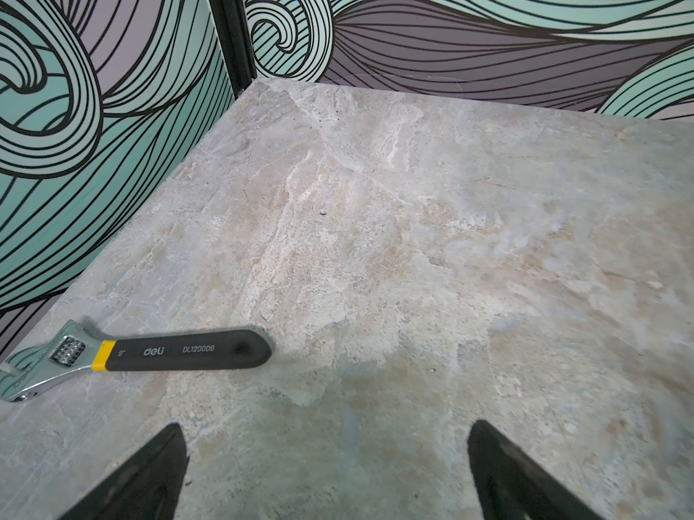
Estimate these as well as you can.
**how far away is the adjustable wrench at (130, 355) from the camera in this shot
In metres, please.**
0.161 metres

**Give me the range from the camera to the surface at (401, 419). In metres, please.**
0.155 metres

**How far apart, point to point, are the surface at (379, 350) and the adjustable wrench at (130, 355), in metres?**
0.147 metres

**depth of the surface at (526, 259)
In metres, please.**
0.221 metres

**What's the distance from my viewpoint to the surface at (379, 350), in metres?**
0.177 metres

**how far away is the surface at (357, 433) from the camera in this shot
In metres, please.**
0.151 metres

**Distance from the surface at (347, 284) to the surface at (526, 259), in metres?**
0.131 metres

